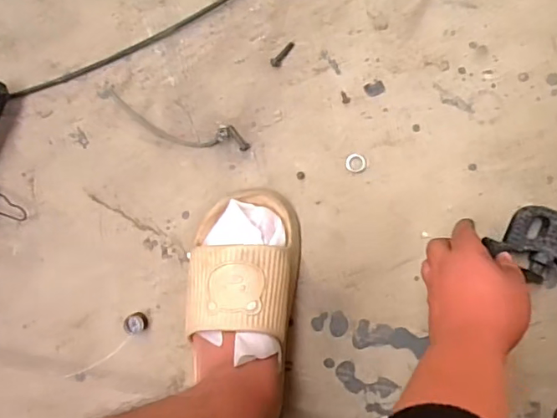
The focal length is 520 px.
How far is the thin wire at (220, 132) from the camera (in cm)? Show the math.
Edges: (101, 95), (243, 138)
Actual size ≈ 17.0 cm
Apparent size = √((243 − 101)² + (138 − 95)²) = 148 px
Distance = focal length × actual size / apparent size = 520 × 17.0 / 148 = 59.7 cm
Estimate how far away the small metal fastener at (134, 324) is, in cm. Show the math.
Edges: (123, 322), (149, 322)
Actual size ≈ 3.0 cm
Apparent size = 149 − 123 = 26 px
Distance = focal length × actual size / apparent size = 520 × 3.0 / 26 = 60.0 cm
